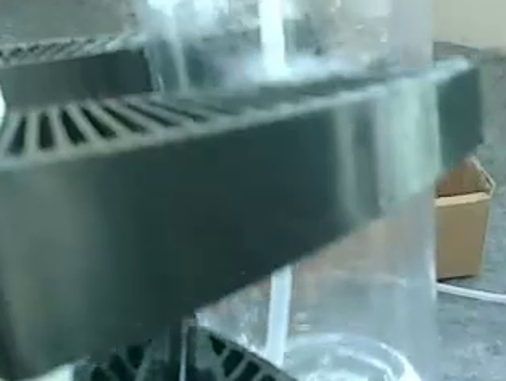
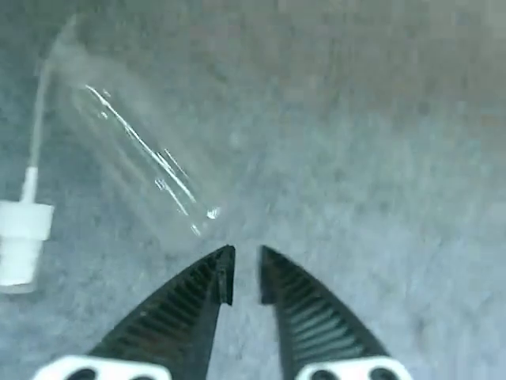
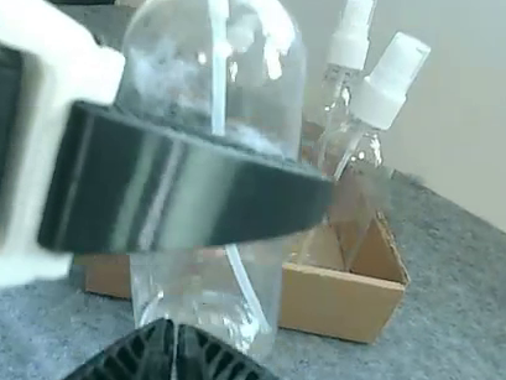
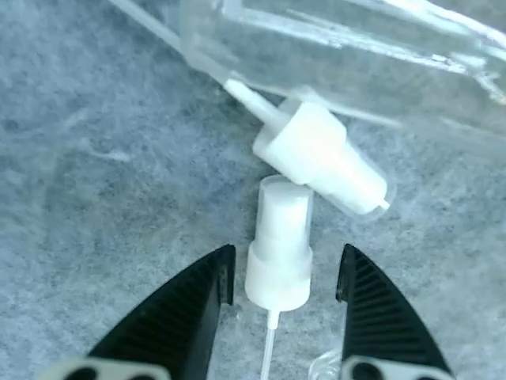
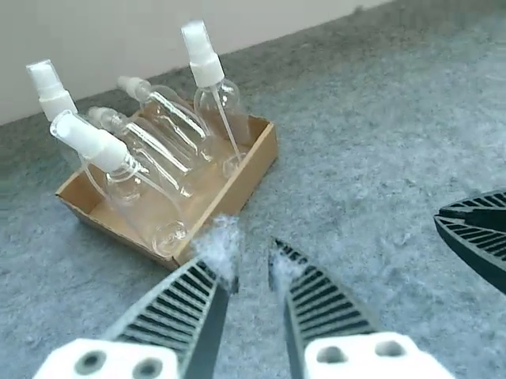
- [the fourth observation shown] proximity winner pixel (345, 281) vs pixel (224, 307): pixel (345, 281)
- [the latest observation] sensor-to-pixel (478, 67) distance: 376 mm
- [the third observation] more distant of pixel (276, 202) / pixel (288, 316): pixel (288, 316)
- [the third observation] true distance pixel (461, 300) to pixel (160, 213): 307 mm
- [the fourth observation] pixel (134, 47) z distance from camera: 105 mm
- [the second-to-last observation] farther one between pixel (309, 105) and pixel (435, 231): pixel (435, 231)
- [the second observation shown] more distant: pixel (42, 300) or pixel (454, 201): pixel (454, 201)
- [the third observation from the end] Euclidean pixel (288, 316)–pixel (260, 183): 191 mm
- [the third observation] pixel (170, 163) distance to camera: 84 mm
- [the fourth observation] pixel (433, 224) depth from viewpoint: 123 mm
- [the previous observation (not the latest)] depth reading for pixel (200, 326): 91 mm
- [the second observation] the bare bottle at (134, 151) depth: 190 mm
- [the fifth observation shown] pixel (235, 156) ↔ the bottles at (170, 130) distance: 70 mm
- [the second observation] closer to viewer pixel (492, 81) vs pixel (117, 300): pixel (117, 300)
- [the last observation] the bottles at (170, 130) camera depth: 355 mm
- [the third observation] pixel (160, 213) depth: 86 mm
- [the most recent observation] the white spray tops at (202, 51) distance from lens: 264 mm
